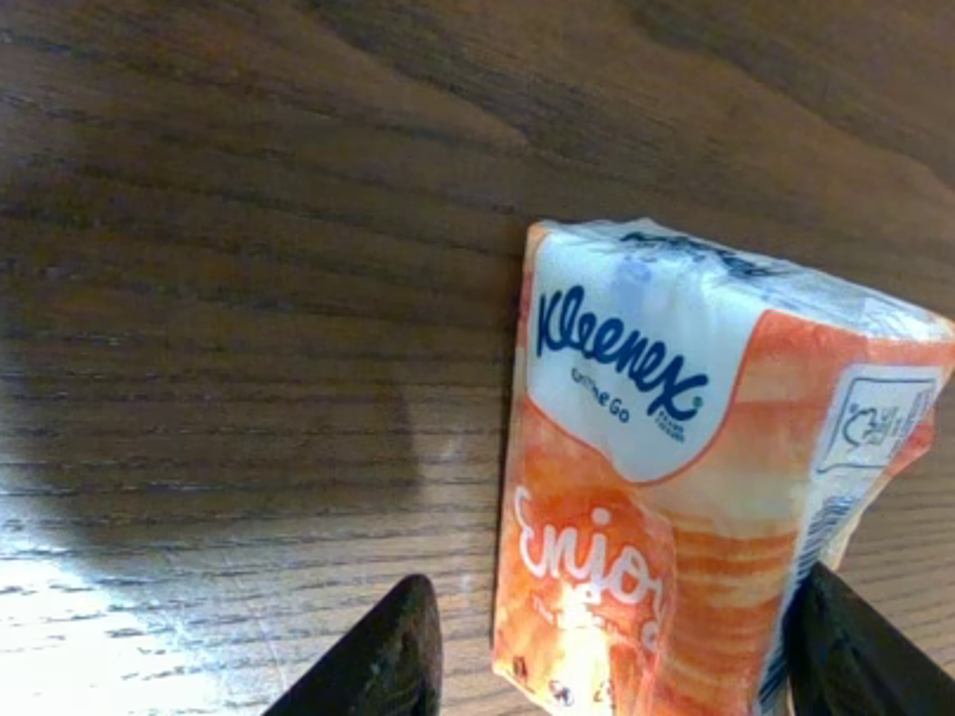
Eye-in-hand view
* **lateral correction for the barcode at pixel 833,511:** right
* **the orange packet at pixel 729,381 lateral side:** right
